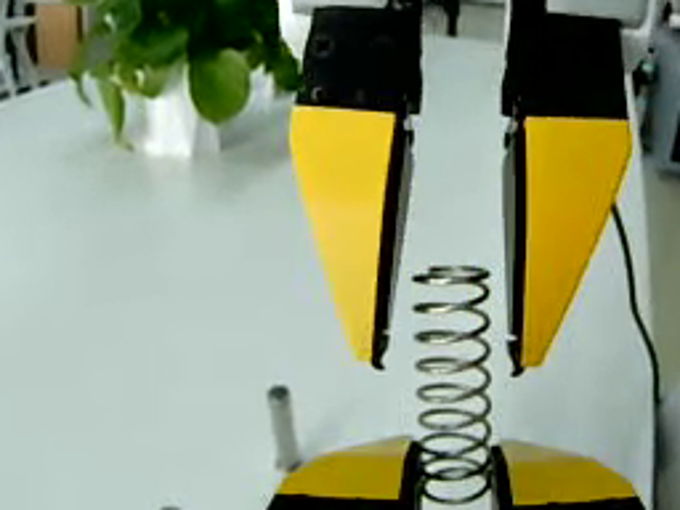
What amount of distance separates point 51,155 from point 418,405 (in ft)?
2.093

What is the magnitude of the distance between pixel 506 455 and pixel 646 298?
1.317 feet

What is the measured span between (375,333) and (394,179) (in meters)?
0.028

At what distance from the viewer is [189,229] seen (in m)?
0.541

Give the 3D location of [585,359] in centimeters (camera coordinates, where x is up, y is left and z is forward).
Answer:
(-7.8, -17.2, 37.1)

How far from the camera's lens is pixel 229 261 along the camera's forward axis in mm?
490

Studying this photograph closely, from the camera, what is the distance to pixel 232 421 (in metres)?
0.329

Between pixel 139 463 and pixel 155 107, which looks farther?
pixel 155 107

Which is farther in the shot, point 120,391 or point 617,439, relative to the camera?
point 120,391

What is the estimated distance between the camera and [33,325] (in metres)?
0.399

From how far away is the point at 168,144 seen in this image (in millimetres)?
701

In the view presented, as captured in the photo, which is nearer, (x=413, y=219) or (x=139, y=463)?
(x=139, y=463)

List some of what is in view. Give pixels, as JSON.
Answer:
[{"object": "spring", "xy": [452, 373]}]

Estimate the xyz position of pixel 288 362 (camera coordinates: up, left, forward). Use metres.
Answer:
(-0.073, 0.036, 0.377)

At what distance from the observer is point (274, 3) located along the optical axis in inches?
24.16

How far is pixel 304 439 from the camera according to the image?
0.319 metres

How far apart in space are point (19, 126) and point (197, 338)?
685 mm

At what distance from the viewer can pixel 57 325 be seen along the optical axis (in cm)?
40.2
